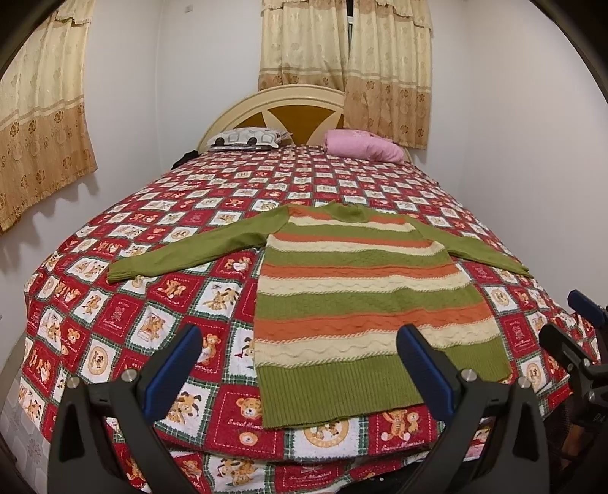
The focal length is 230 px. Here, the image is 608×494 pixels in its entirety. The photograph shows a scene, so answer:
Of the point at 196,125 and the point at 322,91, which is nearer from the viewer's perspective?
the point at 322,91

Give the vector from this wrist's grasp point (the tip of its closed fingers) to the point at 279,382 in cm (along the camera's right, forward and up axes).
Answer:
(-2.0, 11.4, -10.9)

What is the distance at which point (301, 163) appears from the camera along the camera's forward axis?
1195 mm

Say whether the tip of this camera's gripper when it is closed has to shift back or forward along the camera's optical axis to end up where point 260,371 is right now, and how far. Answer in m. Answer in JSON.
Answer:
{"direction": "forward", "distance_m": 0.123}

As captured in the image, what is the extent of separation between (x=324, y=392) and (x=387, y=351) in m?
0.101

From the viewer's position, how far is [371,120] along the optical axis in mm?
1607

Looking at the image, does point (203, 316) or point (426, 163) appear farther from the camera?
point (426, 163)

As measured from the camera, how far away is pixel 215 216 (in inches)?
24.17

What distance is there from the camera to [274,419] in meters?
0.210

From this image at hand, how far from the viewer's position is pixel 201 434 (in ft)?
0.637

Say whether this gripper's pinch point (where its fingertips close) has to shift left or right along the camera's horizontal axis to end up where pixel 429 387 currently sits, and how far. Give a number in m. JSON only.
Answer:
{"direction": "right", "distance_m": 0.052}

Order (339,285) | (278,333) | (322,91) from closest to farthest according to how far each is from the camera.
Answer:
(278,333) → (339,285) → (322,91)

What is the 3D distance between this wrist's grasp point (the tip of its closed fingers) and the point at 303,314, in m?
0.200

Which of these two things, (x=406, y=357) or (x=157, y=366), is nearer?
(x=157, y=366)

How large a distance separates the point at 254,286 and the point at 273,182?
60.8cm

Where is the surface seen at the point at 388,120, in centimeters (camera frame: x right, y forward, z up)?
(76.8, 158.3, 116.4)

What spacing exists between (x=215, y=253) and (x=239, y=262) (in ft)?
0.188

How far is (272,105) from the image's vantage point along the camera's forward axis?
5.382ft

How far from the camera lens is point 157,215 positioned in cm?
64.1

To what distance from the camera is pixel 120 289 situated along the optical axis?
1.154 ft

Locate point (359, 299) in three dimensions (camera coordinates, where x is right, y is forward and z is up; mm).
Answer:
(98, 351, -62)

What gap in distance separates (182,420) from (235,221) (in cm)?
46.3

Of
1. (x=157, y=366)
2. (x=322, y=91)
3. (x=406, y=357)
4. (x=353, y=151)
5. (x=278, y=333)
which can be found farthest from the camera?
(x=322, y=91)

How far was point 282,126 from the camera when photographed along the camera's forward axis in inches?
68.59

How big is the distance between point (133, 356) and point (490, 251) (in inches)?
33.25

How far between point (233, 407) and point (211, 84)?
233.8 cm

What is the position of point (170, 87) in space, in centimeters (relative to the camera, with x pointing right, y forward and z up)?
(-124.2, 155.7, 169.0)
